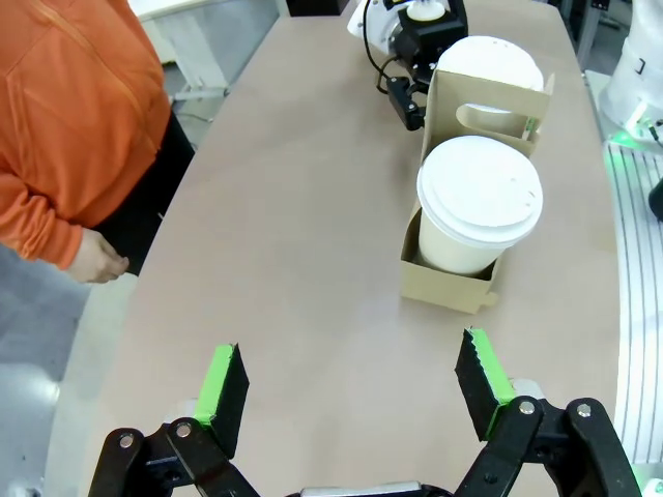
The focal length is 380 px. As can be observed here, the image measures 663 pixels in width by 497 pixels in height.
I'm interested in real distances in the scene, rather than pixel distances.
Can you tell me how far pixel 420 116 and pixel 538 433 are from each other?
1.021 ft

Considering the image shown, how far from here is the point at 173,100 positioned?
209.5 cm

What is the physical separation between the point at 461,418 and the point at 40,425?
2035mm

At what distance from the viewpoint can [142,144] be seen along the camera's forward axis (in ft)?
1.796

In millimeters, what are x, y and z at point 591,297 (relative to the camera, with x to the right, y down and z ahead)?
(292, 49, 352)

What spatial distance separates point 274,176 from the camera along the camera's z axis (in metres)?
0.503

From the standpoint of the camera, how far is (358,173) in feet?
1.572

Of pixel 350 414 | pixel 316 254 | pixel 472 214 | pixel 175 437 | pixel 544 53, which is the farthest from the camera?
pixel 544 53

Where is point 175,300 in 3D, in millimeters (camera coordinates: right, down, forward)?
(-197, 59, 447)

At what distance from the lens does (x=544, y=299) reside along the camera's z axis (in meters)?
0.363

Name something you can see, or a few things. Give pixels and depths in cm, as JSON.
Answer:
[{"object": "carrier", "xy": [451, 285], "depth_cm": 32.8}]

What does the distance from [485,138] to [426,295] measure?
0.172m

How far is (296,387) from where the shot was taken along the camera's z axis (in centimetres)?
37.4

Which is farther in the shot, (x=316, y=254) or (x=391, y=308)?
(x=316, y=254)

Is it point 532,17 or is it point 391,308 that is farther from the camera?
point 532,17

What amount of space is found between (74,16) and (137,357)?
1.563 feet

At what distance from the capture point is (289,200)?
48.0cm

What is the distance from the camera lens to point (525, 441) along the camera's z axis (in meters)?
0.074
